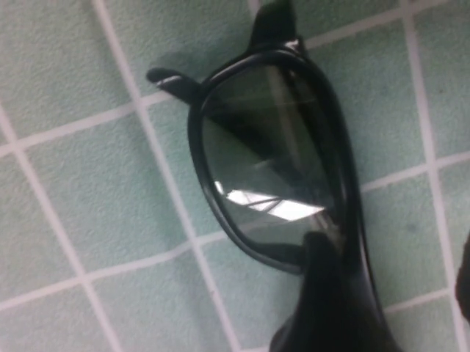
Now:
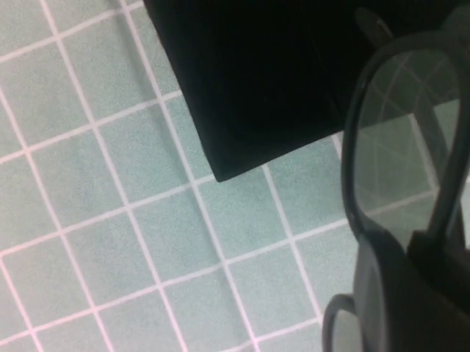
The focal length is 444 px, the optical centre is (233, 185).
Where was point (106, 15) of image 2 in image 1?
out of view
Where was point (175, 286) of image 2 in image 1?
[46, 148]
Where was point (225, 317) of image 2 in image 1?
[144, 203]
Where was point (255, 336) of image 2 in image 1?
[199, 234]
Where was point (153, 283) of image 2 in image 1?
[4, 142]
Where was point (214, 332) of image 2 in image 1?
[126, 229]
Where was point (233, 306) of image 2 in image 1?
[158, 185]
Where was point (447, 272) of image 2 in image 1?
on the gripper
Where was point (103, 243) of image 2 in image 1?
out of view
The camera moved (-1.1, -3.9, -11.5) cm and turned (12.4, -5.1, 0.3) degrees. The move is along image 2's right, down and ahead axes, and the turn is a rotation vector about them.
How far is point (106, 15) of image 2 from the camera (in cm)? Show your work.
Same point in image 1: out of view, so can't triangulate
Estimated depth ~ 23.5 cm
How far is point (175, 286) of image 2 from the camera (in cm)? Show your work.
Same point in image 1: (46, 148)
Lens distortion: small
With the camera's turn undone = (46, 148) rotated by (-12.4, 5.1, -0.3) degrees = (90, 245)
Disparity in x = 90 - 175 = -85 px
Pixels from centre = 90 - 233 = -143 px
Depth = (focal length * move right - pixels from centre * move ahead) / disparity = (444 * (-1.1) - (-143) * (-11.5)) / (-85) = (-488.4 - 1644.5) / (-85) = -2132.9 / (-85) = 25.1 cm
